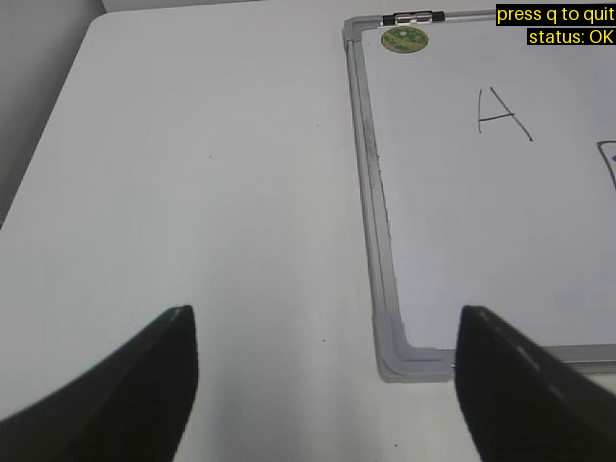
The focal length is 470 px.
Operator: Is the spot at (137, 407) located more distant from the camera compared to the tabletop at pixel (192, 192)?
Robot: Nope.
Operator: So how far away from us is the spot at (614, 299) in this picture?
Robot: Depth: 14.4 in.
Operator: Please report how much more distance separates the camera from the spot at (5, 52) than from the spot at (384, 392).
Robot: The spot at (5, 52) sits 7.6 in further back.
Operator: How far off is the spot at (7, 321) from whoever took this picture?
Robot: The camera is 15.3 in from the spot at (7, 321).
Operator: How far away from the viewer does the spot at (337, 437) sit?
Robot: The camera is 12.8 in from the spot at (337, 437).
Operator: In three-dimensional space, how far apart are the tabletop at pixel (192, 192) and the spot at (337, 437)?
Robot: Close to 10.2 in.
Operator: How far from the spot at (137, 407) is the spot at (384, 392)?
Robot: roughly 11.2 in
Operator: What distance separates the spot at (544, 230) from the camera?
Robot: It's about 16.0 in away.
